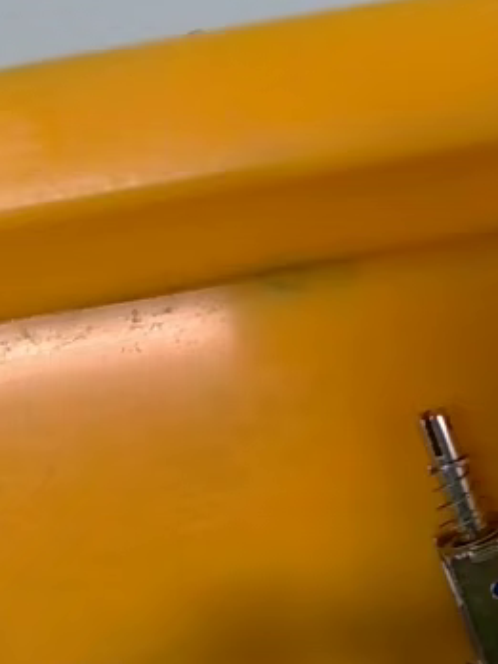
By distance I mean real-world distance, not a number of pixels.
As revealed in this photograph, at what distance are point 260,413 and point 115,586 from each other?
0.042 m

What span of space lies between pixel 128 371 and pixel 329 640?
2.42 inches

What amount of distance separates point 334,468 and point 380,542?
0.053 feet

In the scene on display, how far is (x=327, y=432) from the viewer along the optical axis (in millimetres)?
136

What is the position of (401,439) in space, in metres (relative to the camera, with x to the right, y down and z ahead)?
(0.028, 0.020, 0.135)

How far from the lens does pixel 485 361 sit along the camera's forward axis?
13.4 cm

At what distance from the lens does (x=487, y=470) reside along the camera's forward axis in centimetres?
13.4

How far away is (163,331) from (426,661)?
77 mm

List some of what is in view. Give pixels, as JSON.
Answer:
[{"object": "bin wall", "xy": [317, 165]}]

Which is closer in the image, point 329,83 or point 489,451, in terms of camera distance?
point 329,83

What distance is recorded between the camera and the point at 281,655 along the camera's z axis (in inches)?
5.39

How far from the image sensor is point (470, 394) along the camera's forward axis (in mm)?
134

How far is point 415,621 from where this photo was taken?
13.5cm

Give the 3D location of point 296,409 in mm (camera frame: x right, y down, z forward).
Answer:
(9, 14, 137)

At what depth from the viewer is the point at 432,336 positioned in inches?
5.31

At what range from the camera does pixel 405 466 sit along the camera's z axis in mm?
135

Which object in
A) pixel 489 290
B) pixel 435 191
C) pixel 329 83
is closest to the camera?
pixel 329 83

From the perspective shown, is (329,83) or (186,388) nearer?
(329,83)
